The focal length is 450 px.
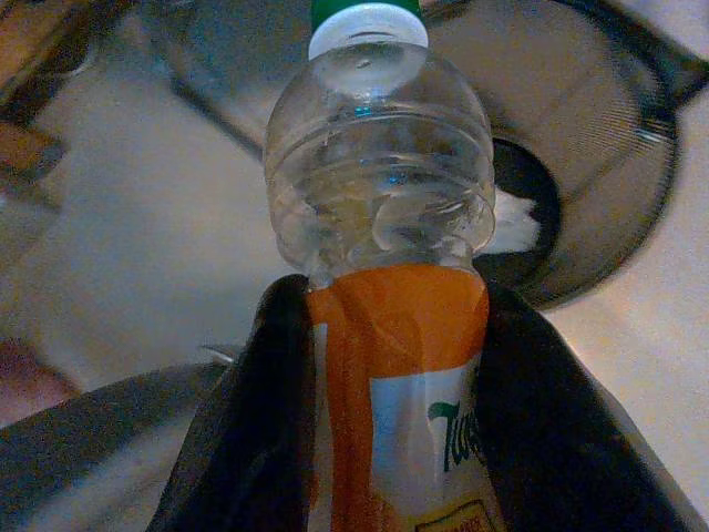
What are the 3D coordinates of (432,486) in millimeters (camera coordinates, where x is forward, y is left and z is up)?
(71, -12, -36)

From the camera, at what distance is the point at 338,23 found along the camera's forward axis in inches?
3.41

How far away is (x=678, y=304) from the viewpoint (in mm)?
514

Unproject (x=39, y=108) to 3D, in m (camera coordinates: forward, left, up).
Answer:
(0.775, 0.545, 0.264)

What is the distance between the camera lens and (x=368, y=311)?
74mm

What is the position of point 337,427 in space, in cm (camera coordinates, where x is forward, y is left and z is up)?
(7.6, 0.3, -2.8)

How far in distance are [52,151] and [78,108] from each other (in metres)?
0.090

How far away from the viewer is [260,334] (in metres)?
0.071

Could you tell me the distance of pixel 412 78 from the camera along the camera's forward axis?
8.7cm

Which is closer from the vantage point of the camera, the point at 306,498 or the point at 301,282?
the point at 306,498

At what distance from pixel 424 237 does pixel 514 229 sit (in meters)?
0.478

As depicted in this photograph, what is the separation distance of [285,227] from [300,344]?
0.095ft

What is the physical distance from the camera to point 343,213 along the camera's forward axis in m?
0.081

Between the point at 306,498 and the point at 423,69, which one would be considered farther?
the point at 423,69

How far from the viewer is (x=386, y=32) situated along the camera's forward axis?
0.286ft

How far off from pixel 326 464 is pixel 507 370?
0.034 meters

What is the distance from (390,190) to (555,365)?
0.128 feet

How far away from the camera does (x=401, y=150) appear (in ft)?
0.267

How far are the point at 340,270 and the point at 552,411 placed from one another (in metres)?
0.040

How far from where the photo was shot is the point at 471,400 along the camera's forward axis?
7.7 centimetres
